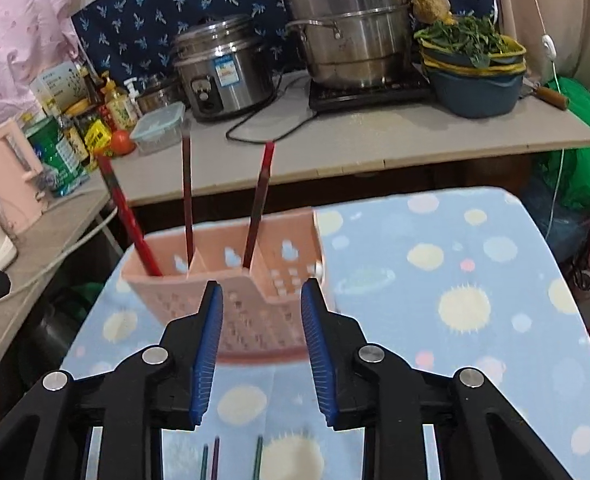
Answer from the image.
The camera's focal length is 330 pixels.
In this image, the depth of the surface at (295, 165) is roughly 23.1 in.
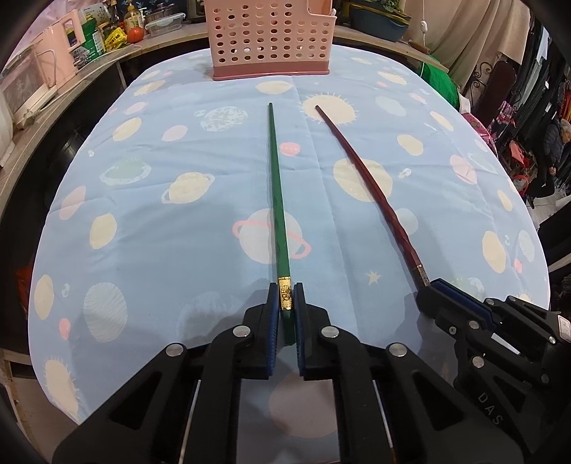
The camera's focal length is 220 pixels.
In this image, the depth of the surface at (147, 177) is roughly 6.6 in.
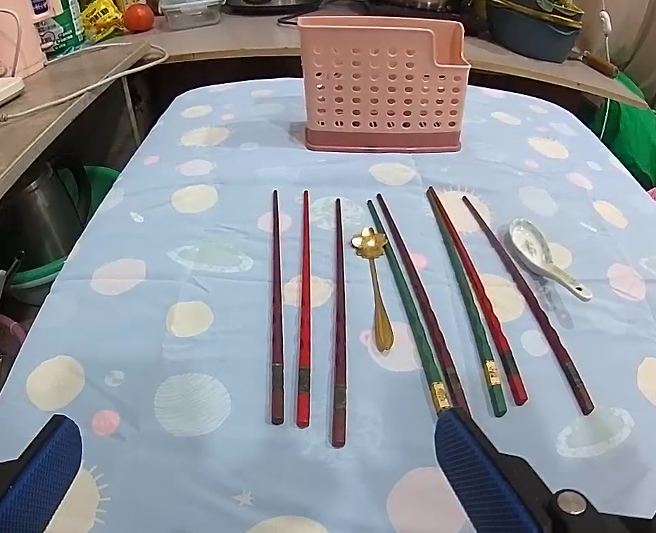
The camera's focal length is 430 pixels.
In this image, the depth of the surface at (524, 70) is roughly 28.5 in.
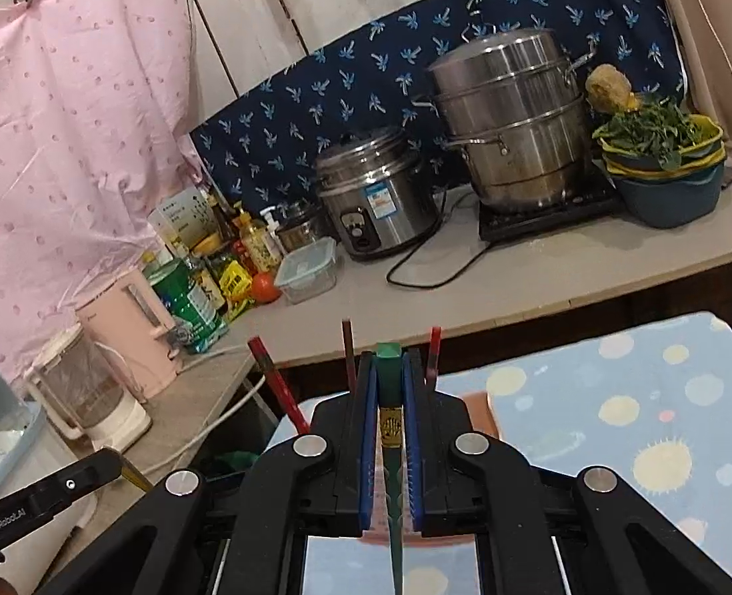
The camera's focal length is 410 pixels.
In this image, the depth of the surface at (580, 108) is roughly 24.7 in.
